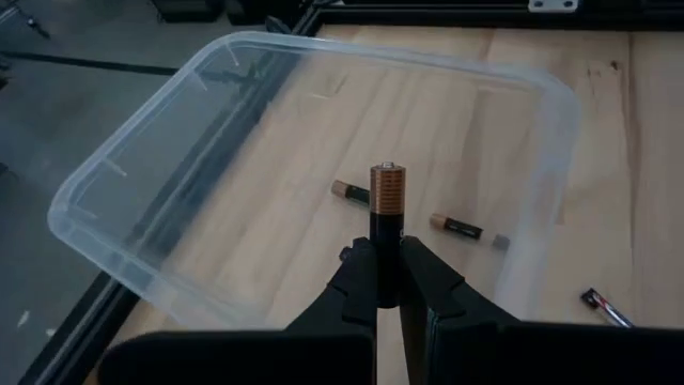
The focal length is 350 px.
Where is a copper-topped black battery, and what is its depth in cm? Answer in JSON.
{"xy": [388, 174], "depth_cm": 10.0}
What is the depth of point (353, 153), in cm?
37.1
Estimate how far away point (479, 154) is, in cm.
33.8
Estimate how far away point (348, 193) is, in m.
0.330
